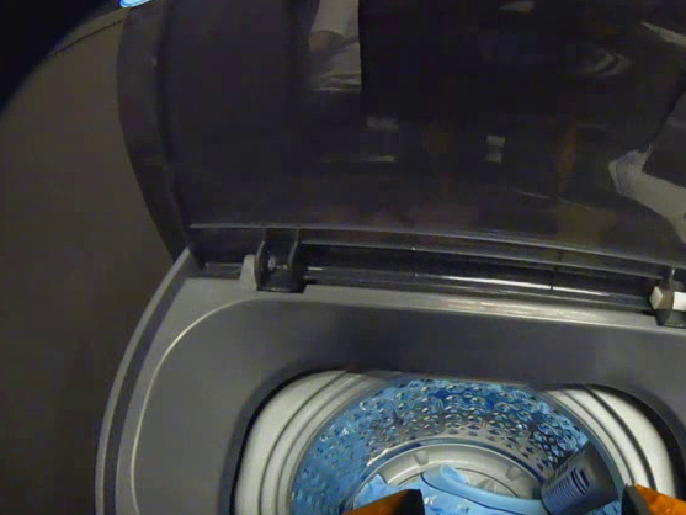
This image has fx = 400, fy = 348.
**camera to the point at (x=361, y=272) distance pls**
The depth is 9.3 in.

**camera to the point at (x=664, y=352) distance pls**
The depth is 6.6 in.

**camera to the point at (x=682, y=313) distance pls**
The depth is 6.4 in.

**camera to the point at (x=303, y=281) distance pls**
The depth is 9.3 in.

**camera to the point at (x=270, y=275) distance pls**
The depth is 9.5 in.

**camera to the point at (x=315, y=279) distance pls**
The depth is 9.4 in.

